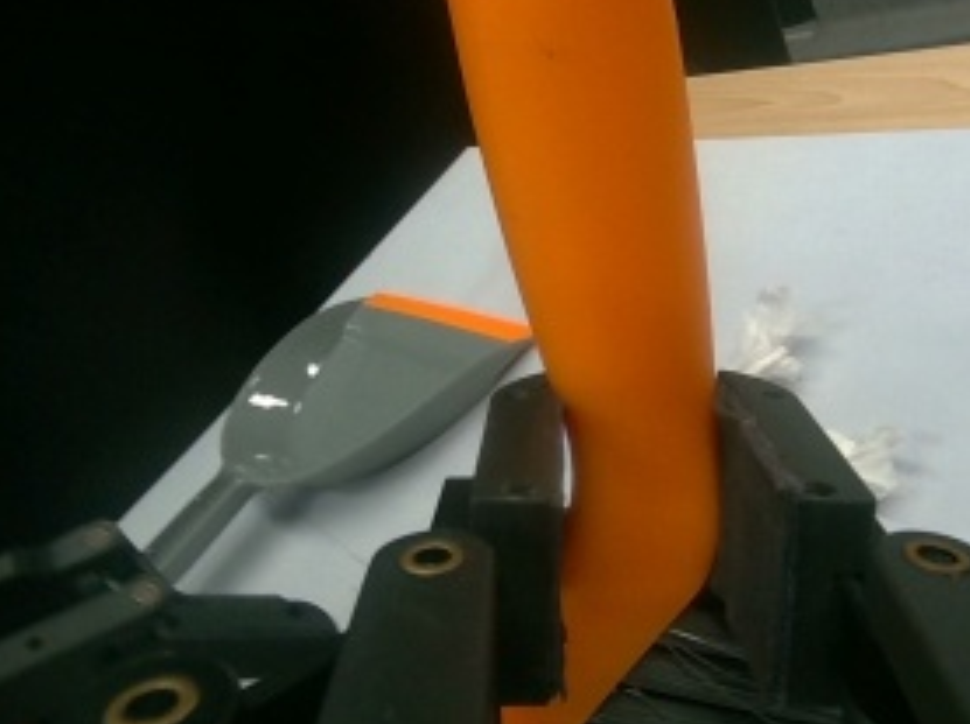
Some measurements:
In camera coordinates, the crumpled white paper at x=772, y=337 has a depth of 282 mm.
